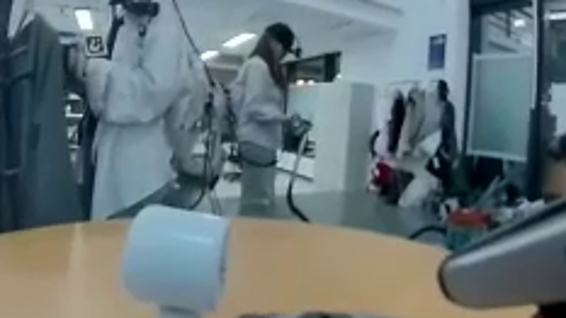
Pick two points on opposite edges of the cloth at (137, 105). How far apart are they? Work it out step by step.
Real size ≈ 28.8 cm
Opposite edges: (90, 108), (192, 103)
Size in pixels = √((192 − 90)² + (108 − 103)²) = 102 px
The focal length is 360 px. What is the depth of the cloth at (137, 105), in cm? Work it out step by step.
Depth = focal length × real size ÷ size in pixels = 360 × 28.8 ÷ 102 = 101.6 cm
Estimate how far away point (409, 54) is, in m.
4.555
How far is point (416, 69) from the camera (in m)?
4.460
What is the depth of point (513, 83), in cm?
368.9
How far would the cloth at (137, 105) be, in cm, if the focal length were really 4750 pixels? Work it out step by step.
Depth = focal length × real size ÷ size in pixels = 4750 × 28.8 ÷ 102 = 1341.2 cm
